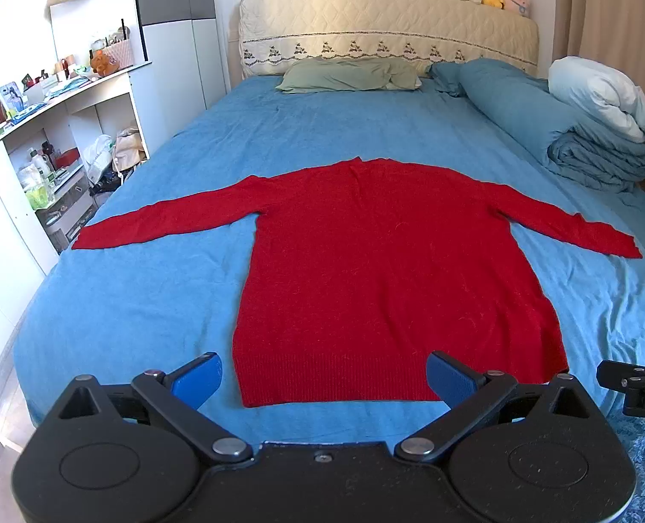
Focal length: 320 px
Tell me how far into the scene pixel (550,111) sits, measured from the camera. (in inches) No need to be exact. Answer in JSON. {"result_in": 25}
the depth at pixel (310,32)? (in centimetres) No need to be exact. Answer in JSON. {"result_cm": 148}
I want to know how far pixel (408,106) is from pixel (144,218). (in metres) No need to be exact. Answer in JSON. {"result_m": 1.00}
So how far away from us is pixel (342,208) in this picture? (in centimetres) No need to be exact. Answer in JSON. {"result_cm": 57}
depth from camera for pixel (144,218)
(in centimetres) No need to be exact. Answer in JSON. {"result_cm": 58}
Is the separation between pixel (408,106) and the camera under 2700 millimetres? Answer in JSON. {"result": true}
